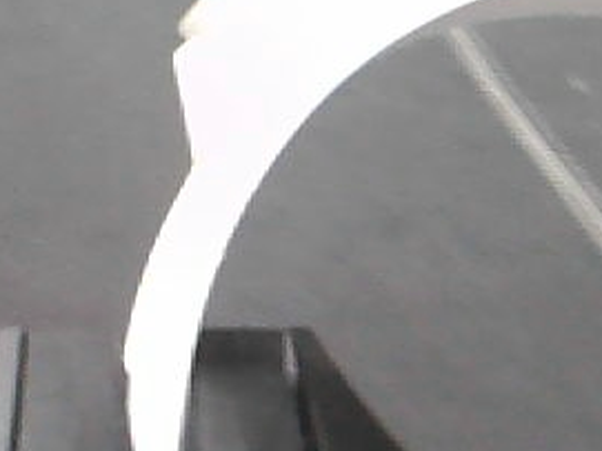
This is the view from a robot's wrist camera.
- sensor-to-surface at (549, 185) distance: 0.81 metres.
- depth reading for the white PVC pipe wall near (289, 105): 0.12 metres.
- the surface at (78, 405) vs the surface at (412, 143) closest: The surface at (78, 405).
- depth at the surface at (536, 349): 0.66 metres.
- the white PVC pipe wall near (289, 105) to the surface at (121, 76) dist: 0.80 metres.
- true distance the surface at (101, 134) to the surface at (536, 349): 0.35 metres.
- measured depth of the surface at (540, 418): 0.61 metres.
